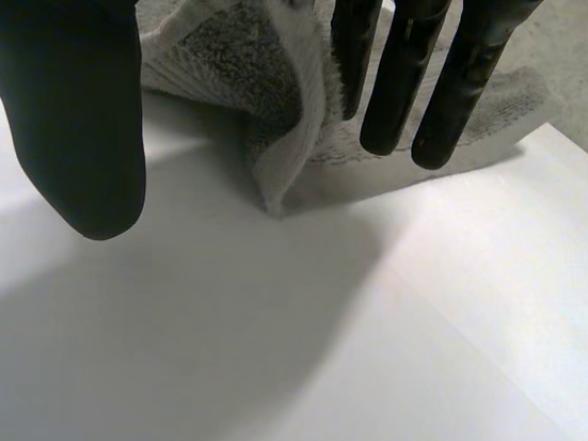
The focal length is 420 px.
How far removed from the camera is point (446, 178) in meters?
0.389

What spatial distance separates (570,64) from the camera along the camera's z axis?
1.817ft

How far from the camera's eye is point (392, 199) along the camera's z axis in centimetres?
34.3

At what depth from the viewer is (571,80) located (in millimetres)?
559

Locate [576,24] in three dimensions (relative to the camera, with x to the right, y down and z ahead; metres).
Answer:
(0.364, -0.253, 0.535)

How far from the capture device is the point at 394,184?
1.146 feet

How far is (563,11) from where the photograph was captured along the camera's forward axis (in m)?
0.536

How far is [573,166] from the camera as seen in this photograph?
513 millimetres

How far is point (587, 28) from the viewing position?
0.530m

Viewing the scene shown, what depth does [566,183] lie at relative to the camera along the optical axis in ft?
1.569

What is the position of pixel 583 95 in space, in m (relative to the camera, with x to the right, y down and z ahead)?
(0.387, -0.167, 0.559)
